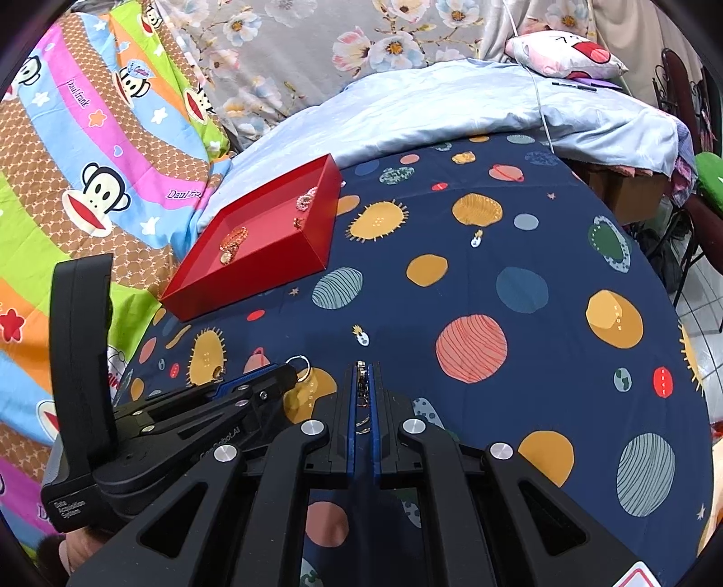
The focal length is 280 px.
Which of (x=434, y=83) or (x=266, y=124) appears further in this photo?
(x=266, y=124)

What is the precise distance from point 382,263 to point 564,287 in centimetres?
15.4

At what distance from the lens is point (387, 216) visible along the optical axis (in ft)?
0.977

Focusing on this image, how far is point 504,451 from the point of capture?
62mm

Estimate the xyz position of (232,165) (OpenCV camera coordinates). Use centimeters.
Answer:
(-46.2, -49.0, 83.0)

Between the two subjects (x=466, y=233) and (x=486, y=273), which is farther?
(x=466, y=233)

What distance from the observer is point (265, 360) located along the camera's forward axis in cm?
22.6

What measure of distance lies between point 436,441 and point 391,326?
13.2cm

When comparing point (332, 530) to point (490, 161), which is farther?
point (490, 161)

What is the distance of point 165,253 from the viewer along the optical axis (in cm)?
49.8

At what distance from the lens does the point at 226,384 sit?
0.159 metres

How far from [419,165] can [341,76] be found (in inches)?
36.88

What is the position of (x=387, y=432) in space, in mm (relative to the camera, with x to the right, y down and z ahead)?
(7, 39, 78)

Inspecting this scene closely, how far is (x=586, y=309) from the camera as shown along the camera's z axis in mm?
145

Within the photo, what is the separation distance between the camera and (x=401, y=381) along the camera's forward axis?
17.0cm

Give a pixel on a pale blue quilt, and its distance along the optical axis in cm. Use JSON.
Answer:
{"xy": [452, 104], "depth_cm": 45.2}

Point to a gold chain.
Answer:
[360, 384]

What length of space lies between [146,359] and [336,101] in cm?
109.6

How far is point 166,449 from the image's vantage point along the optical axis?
0.073 meters

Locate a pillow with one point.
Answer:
(565, 54)
